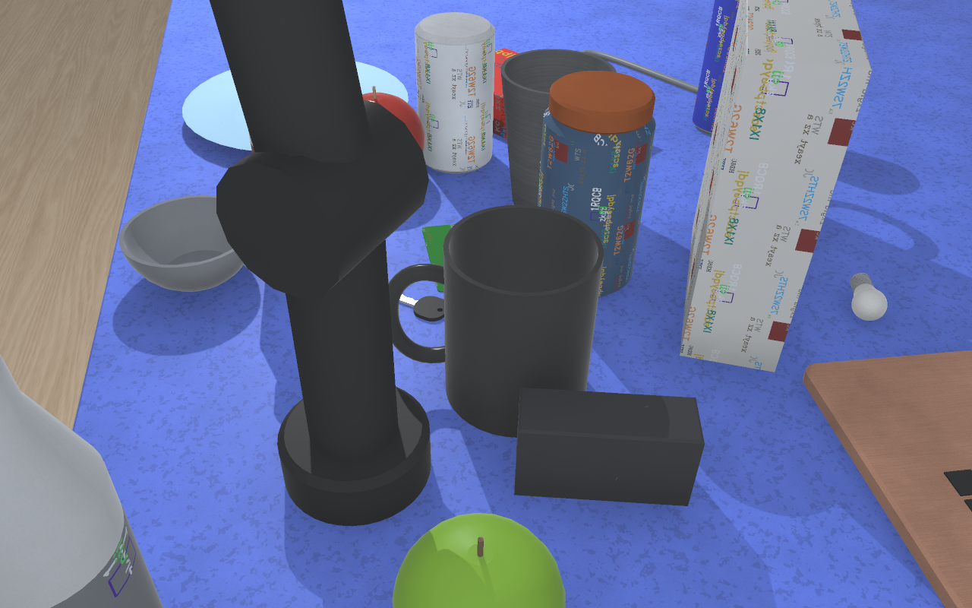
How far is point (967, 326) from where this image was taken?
572 millimetres

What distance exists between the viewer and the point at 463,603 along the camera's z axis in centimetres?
32.6

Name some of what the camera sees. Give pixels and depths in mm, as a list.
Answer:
- key (426, 307): 572 mm
- jar (599, 161): 514 mm

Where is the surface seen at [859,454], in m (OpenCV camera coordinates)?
(0.211, 0.085, 0.464)

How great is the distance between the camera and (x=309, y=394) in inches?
15.76

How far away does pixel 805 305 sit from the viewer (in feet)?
1.93

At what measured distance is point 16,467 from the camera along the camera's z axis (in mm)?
246

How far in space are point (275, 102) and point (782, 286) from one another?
1.058ft

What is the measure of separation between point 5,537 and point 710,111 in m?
0.69

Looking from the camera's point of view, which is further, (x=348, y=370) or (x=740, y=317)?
(x=740, y=317)

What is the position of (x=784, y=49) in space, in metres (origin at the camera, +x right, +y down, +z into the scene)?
(0.153, -0.130, 0.422)

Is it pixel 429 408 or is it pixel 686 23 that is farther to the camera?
pixel 686 23

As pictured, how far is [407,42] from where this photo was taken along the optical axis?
96.5 cm

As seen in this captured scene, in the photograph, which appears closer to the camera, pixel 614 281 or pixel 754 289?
pixel 754 289

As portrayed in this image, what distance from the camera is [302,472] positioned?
41.6 cm

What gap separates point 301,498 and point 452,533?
11.1 cm

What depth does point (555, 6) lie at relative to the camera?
3.528 ft

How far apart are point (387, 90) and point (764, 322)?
1.564 feet
